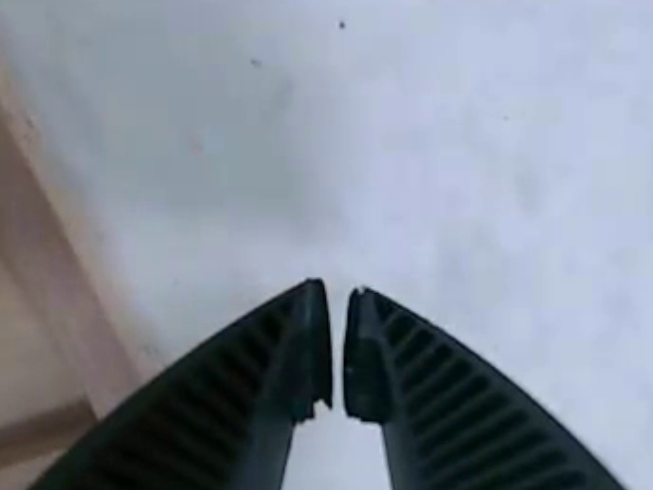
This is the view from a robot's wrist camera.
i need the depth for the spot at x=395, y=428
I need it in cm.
10.8 centimeters
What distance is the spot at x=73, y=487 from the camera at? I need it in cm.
9.4 centimeters
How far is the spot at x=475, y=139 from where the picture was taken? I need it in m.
0.155 meters
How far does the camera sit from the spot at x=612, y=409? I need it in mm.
171 millimeters
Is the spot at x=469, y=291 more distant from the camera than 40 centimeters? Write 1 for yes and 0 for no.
0
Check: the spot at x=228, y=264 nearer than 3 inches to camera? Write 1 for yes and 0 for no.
0
